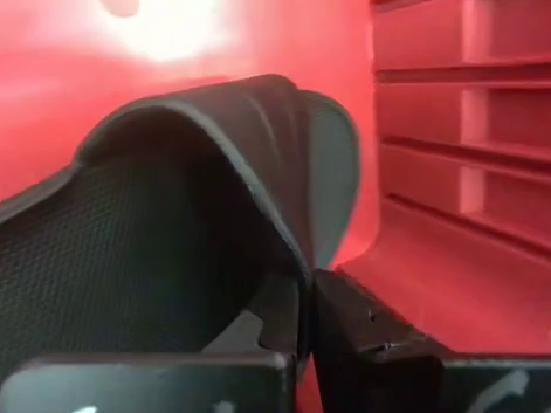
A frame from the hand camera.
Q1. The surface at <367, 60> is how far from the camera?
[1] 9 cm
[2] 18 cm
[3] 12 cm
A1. [2] 18 cm

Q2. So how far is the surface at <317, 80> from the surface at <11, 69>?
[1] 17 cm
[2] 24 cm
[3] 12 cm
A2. [3] 12 cm

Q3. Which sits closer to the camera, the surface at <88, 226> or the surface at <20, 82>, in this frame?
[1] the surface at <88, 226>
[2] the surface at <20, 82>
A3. [1] the surface at <88, 226>

